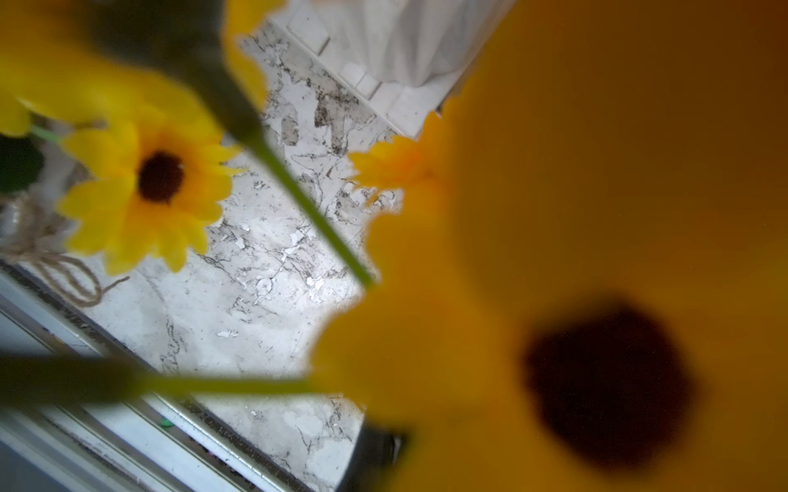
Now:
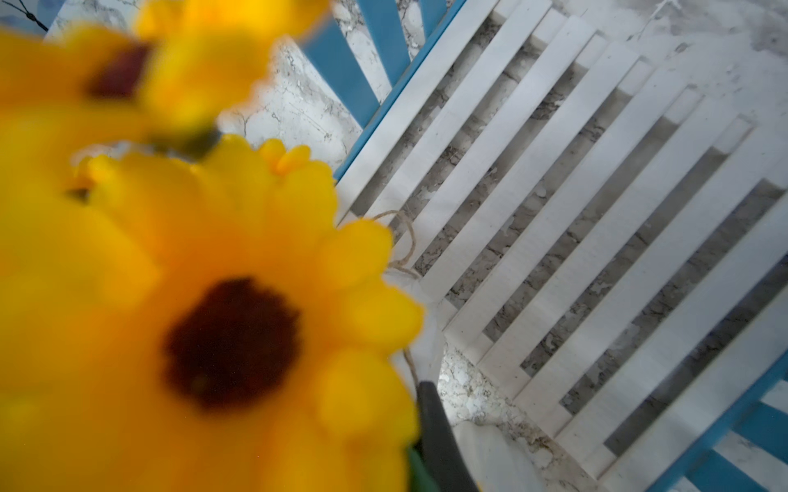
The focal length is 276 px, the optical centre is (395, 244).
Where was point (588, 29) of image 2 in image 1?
out of view
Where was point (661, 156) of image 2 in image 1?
out of view
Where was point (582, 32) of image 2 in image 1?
out of view
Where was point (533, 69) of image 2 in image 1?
out of view
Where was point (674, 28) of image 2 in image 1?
out of view
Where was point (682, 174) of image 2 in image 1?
out of view
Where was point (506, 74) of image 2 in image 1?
out of view
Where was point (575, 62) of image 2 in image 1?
out of view
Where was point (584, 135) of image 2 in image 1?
out of view
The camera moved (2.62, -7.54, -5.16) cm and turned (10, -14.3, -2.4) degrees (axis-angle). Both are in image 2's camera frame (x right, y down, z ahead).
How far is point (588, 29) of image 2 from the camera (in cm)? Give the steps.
Same point in image 1: out of view, so can't triangulate
Depth ≈ 17.9 cm
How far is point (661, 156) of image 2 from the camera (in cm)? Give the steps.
Same point in image 1: out of view, so can't triangulate
Depth ≈ 16.9 cm
